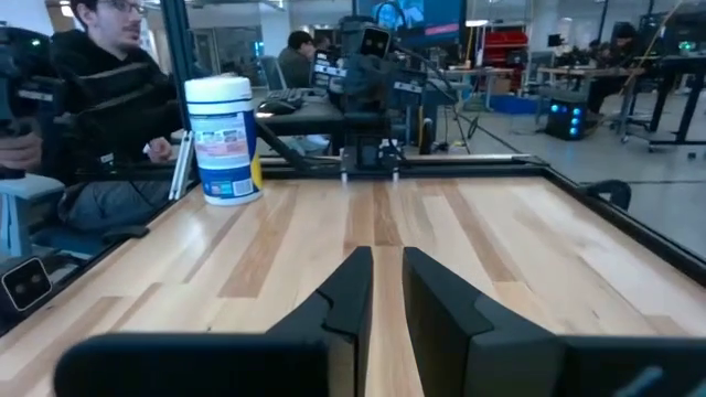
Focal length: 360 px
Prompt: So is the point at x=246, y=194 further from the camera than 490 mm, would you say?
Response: yes

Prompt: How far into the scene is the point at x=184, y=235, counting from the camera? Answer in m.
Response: about 0.54 m

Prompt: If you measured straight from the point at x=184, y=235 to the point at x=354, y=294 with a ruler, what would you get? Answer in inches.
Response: about 21 in

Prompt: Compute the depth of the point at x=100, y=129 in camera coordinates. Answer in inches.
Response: about 30 in

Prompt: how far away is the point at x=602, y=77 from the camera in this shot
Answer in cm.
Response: about 459 cm

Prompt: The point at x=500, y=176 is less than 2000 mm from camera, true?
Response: yes

